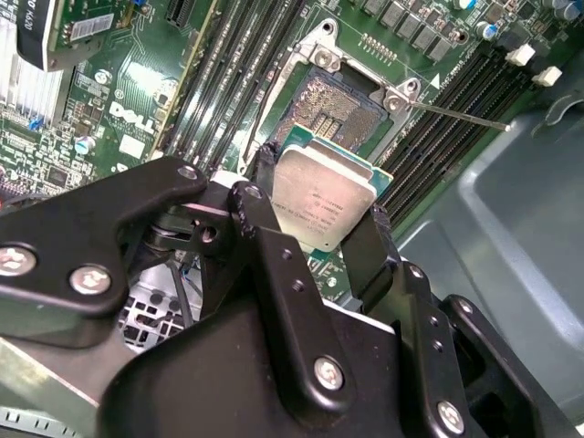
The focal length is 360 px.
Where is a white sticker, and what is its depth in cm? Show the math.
Position in the image: (130, 146)
Edge pixels: (121, 142), (142, 151)
Apparent span = √((142 − 121)² + (151 − 142)²) = 23 px
Actual span ≈ 1.3 cm
Depth = focal length × actual span / apparent span = 360 × 1.3 / 23 = 20.3 cm
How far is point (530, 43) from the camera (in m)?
0.181
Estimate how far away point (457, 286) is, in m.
0.195
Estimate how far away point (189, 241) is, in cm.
10.4
